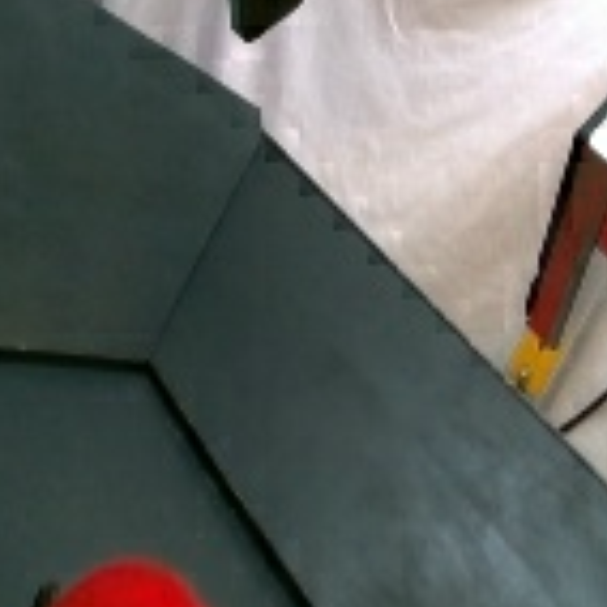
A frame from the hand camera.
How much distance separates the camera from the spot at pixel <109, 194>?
Measured from the camera, the spot at pixel <109, 194> is 51.3 cm away.
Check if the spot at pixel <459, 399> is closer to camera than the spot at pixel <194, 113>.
Yes
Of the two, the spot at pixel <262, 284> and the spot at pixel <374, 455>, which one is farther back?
Of the spot at pixel <262, 284> and the spot at pixel <374, 455>, the one sitting further away is the spot at pixel <262, 284>.
